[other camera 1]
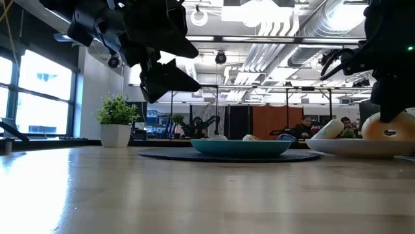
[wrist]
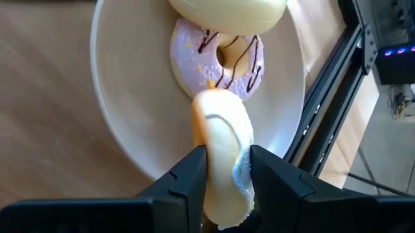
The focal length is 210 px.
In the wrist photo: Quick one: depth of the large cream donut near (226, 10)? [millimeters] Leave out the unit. 122
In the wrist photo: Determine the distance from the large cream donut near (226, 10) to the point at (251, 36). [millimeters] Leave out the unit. 41
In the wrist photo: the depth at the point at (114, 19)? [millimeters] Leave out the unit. 134
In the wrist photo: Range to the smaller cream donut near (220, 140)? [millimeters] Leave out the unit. 102
